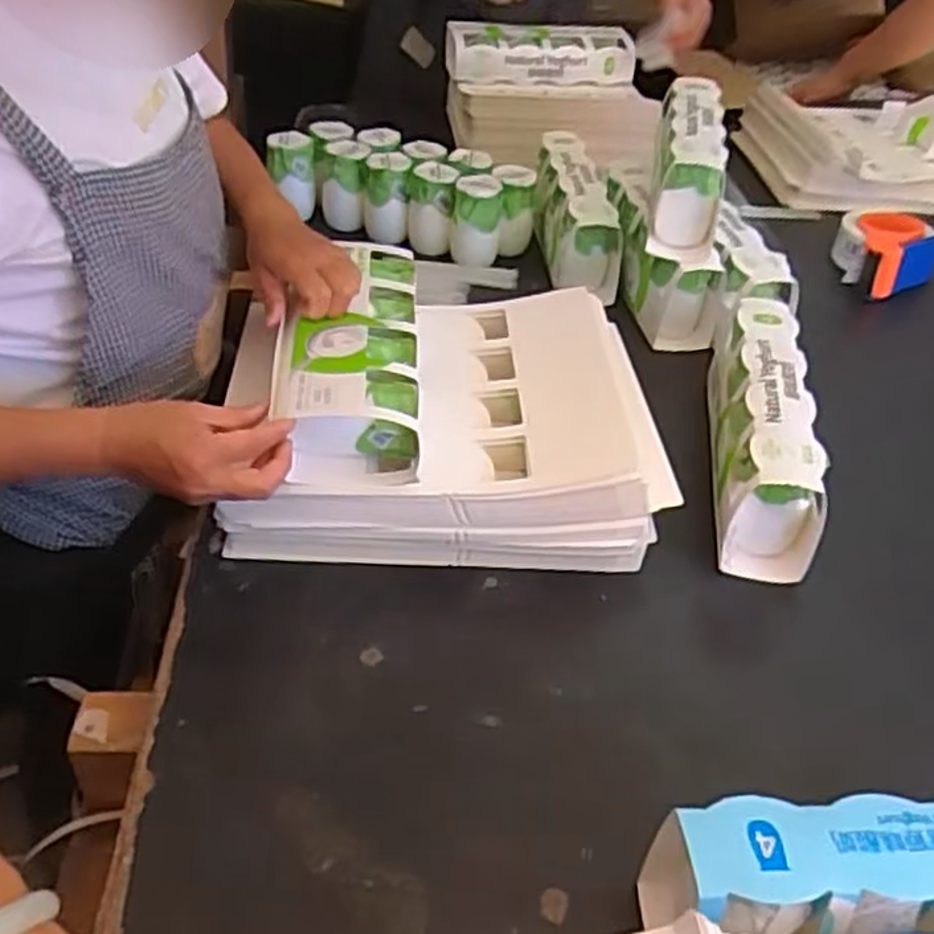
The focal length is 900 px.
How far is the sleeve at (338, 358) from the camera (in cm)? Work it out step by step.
Edges: (342, 242), (342, 483)
Real size: about 19.8 cm
Size in the image = 483 - 242 = 241 px
Depth = focal length * real size / size in the image = 900 * 19.8 / 241 = 73.9 cm
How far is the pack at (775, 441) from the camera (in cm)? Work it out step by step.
Edges: (759, 297), (777, 583)
Real size: about 25.3 cm
Size in the image = sqrt((777 - 759)^2 + (583 - 297)^2) = 287 px
Depth = focal length * real size / size in the image = 900 * 25.3 / 287 = 79.3 cm
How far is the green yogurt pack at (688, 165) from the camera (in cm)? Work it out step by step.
Edges: (701, 78), (679, 252)
Real size: about 18.9 cm
Size in the image = sqrt((701 - 679)^2 + (252 - 78)^2) = 175 px
Depth = focal length * real size / size in the image = 900 * 18.9 / 175 = 97.2 cm
